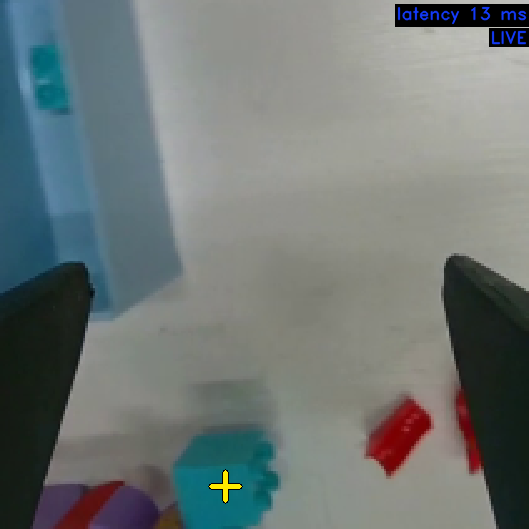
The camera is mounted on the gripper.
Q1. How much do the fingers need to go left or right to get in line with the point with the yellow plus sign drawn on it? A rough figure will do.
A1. Left: 1 in

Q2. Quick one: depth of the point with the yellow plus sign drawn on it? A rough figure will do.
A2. About 11 in

